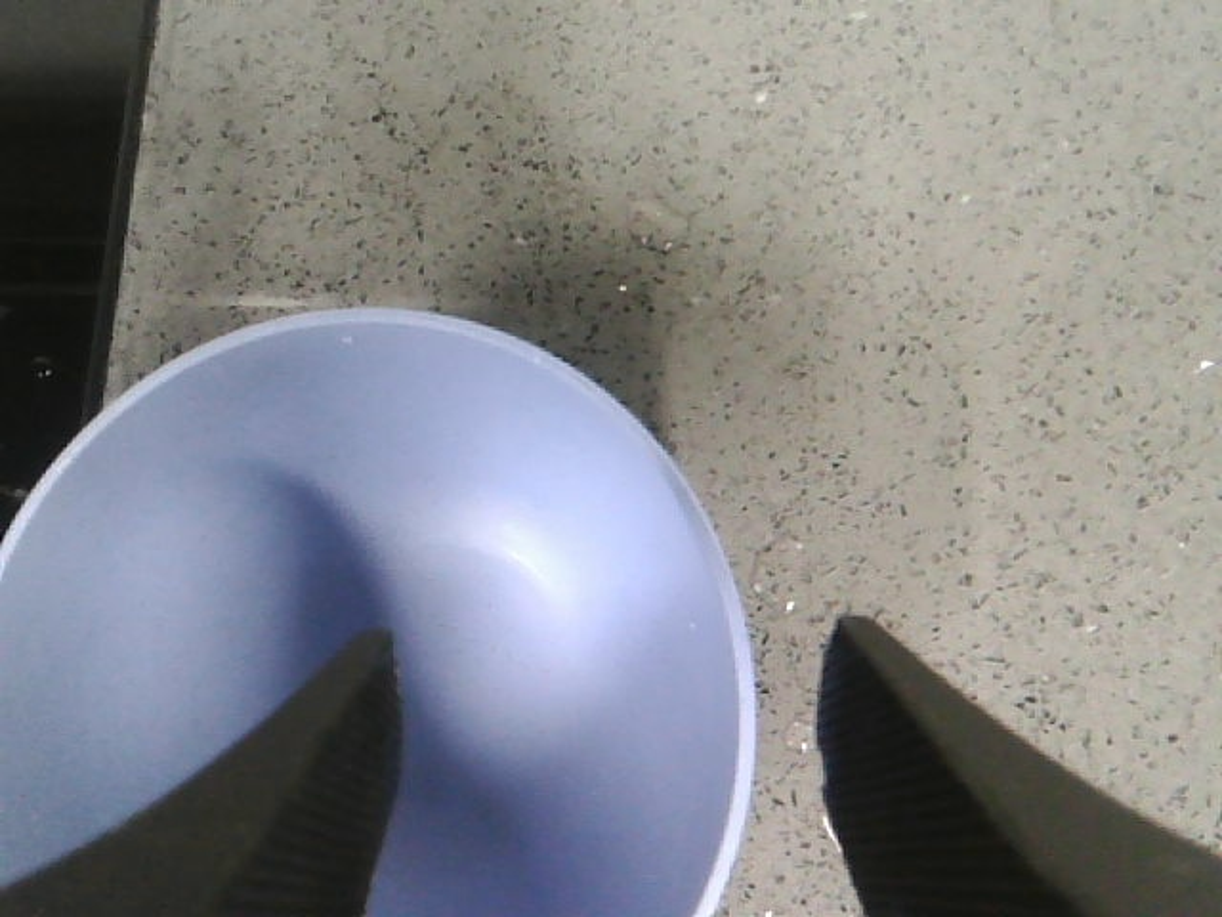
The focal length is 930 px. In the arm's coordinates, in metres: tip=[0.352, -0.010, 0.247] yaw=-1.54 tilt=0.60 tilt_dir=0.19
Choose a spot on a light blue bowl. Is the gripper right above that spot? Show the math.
Light blue bowl: at (329, 476)
Spot straight below the gripper: (667, 678)
Error right in the picture ≈ -0.082 m
Error up in the picture ≈ 0.050 m
Picture right, in the arm's axes = (cos(yaw), sin(yaw)) = (cos(-1.54), sin(-1.54)) = (0.031, -1.000)
Picture up, in the arm's axes = (-sin(yaw), cos(yaw)) = (1.000, 0.031)
Move = error right * picture right + error up * picture up = -0.082 * (0.031, -1.000) + 0.050 * (1.000, 0.031) = (0.047, 0.084) m
Target = tip + move = (0.352, -0.010) + (0.047, 0.084) = (0.399, 0.074) m
Distance to move = sqrt(0.047^2 + 0.084^2) = 0.096 m
Lined up (within 0.02 m)? 0.096 >= 0.02, so no
